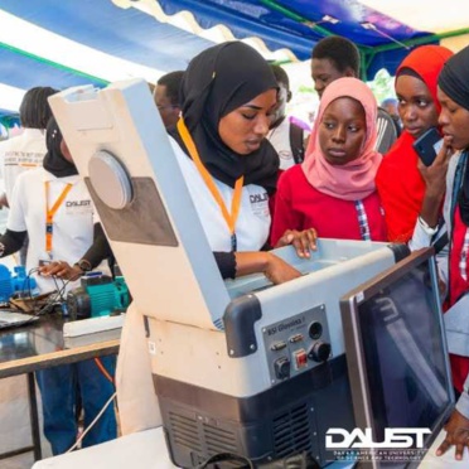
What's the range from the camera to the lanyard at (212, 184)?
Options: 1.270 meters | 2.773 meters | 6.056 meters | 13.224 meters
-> 2.773 meters
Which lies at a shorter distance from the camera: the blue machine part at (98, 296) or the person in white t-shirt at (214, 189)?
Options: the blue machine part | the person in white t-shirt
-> the person in white t-shirt
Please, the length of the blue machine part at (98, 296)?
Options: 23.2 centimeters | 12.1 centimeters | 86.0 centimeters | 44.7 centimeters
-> 23.2 centimeters
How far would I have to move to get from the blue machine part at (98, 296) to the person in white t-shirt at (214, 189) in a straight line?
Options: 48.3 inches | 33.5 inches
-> 48.3 inches
